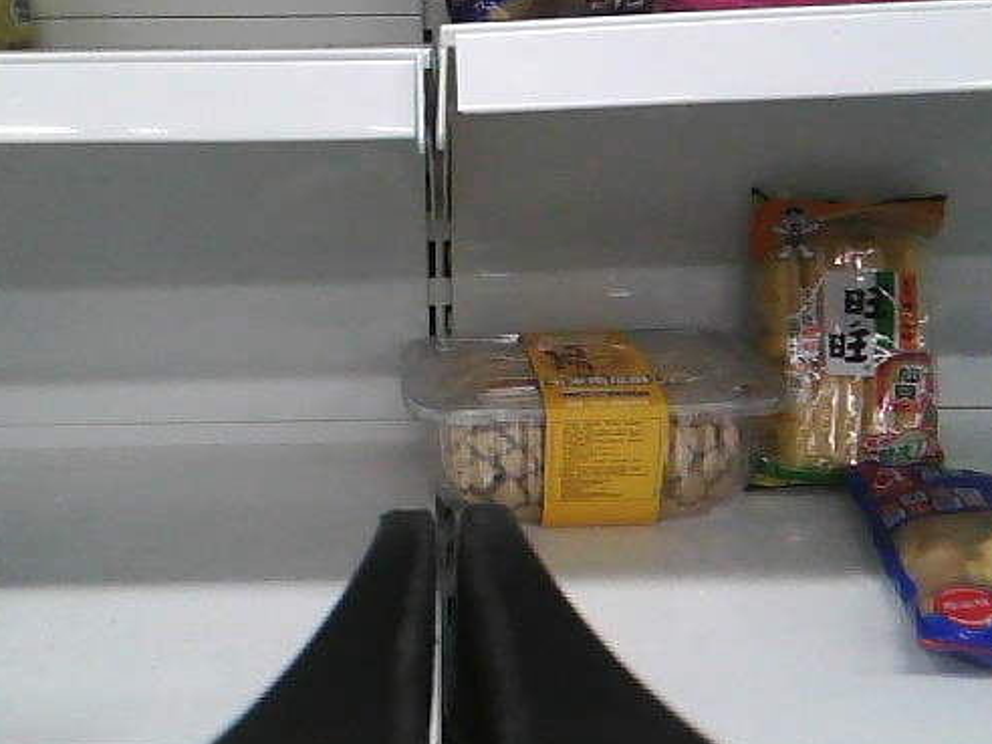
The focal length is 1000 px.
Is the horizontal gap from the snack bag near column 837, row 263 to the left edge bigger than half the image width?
Yes
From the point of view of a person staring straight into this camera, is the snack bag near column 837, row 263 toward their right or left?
Left
